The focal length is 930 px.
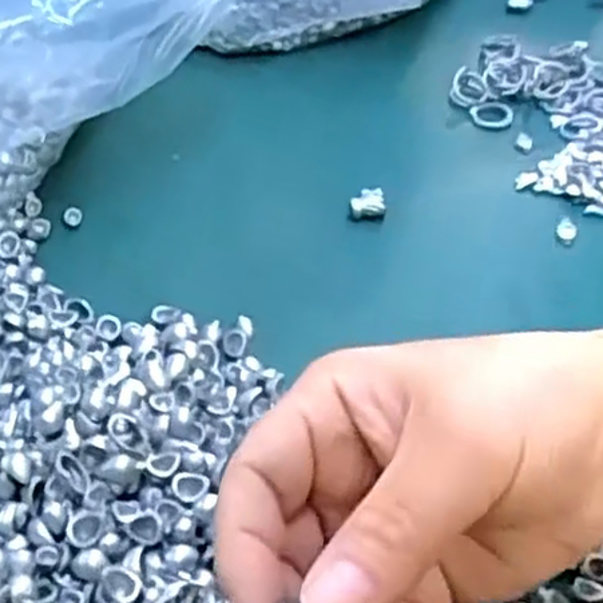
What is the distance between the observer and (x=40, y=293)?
38.5 centimetres

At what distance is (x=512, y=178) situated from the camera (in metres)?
0.46

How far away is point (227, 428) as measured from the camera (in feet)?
1.11

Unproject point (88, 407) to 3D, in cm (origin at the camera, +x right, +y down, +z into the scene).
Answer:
(-7.4, 3.6, 32.4)

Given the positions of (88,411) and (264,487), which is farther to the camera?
(88,411)

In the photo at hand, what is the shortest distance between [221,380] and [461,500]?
151 mm

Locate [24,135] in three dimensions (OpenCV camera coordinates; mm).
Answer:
(-128, -76, 414)

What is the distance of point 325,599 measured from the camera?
8.38 inches

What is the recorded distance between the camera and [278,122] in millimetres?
492

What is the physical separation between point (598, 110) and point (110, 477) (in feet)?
1.07

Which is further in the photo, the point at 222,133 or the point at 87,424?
the point at 222,133

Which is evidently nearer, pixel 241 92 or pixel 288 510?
pixel 288 510

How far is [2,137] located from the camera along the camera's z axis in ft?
1.35

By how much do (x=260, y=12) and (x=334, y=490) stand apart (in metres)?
0.35

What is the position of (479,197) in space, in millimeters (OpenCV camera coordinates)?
(86, -51, 456)

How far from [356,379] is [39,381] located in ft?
0.46

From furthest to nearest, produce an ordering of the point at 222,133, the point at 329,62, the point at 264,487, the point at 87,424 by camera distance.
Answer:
the point at 329,62 > the point at 222,133 > the point at 87,424 > the point at 264,487

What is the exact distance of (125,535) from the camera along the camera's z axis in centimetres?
30.1

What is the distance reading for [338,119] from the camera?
503mm

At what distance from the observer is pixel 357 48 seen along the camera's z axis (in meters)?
0.55

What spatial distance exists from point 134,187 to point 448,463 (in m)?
0.27

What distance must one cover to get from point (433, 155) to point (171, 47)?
0.15 metres

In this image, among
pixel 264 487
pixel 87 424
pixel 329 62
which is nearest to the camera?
pixel 264 487
